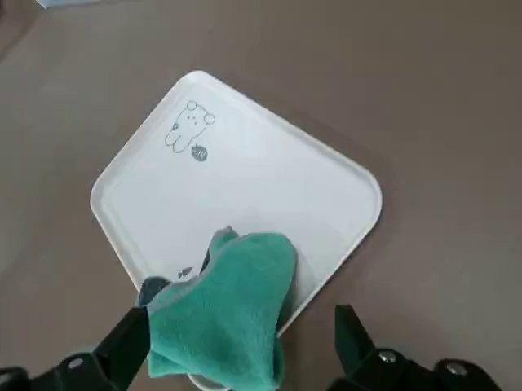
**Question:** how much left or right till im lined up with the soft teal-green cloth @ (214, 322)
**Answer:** 21 millimetres left.

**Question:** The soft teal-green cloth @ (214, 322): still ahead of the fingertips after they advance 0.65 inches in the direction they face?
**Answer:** yep

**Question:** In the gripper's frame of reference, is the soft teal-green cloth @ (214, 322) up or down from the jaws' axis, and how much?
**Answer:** 28 millimetres down.

